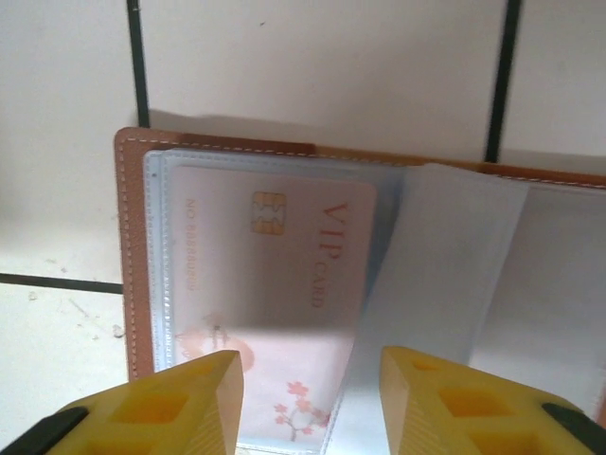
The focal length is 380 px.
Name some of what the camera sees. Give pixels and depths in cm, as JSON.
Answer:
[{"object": "pale pink VIP card", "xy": [285, 275], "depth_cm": 10.3}]

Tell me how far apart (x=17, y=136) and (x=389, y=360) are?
0.434ft

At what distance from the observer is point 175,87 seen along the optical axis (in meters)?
0.11

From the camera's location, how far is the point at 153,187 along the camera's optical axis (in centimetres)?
10.4

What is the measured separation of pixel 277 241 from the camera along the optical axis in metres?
0.10

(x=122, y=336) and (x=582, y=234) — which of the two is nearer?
(x=582, y=234)

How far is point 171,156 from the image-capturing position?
0.329ft

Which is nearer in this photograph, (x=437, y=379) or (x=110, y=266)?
(x=437, y=379)

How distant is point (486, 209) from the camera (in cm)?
8.9

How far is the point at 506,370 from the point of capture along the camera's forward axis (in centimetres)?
10.3

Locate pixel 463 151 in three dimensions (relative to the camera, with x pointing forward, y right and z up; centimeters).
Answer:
(10.0, 4.3, 2.2)

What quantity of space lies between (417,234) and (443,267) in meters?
0.01

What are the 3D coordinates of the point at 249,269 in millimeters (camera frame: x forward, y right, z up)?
(105, -15, -11)

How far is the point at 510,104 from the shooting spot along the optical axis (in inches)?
3.74

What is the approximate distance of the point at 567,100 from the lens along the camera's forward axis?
93mm

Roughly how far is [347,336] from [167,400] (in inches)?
2.10

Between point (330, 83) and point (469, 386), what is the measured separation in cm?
7.9

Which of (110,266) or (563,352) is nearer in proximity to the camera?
(563,352)
